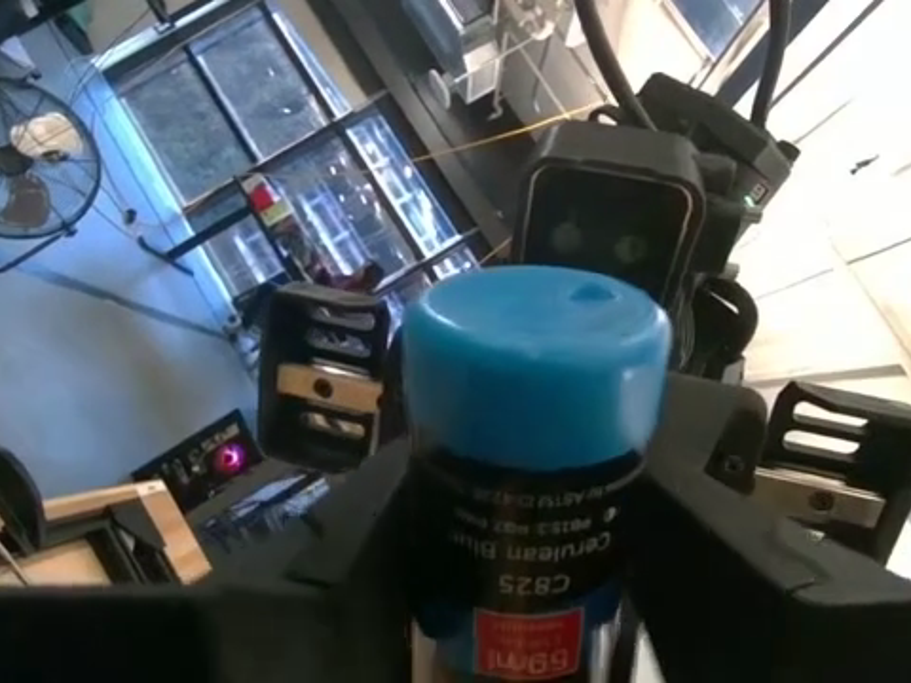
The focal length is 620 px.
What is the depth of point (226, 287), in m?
4.267
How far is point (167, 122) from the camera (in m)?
4.470
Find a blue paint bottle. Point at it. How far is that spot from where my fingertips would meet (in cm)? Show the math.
Where the fingertips would meet: at (527, 455), depth ≈ 11.0 cm
Blue paint bottle: at (536, 340), depth ≈ 6.6 cm
Ahead = object depth - fingertip depth = 6.6 - 11.0 = -4.4 cm
Right of the fingertips ≈ -0.3 cm
Down from the fingertips ≈ -2.0 cm
Straight-line distance = √(ahead² + right² + down²) = √((-4.4)² + (-0.3)² + (-2.0)²) = 4.8 cm
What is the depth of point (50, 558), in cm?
50.8
